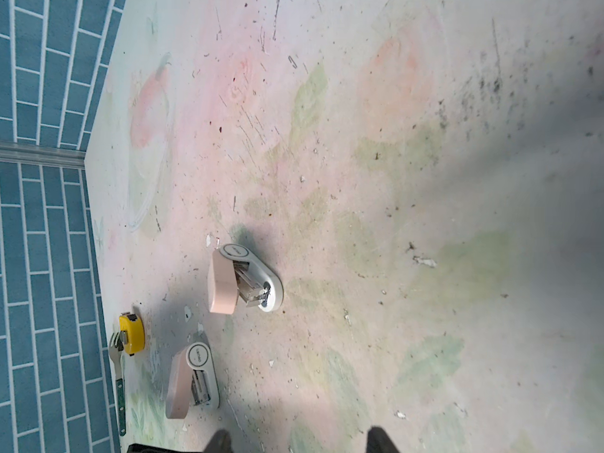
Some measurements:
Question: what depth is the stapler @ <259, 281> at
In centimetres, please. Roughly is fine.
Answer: 25cm.

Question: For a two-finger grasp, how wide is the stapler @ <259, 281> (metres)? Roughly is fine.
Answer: 0.05m.

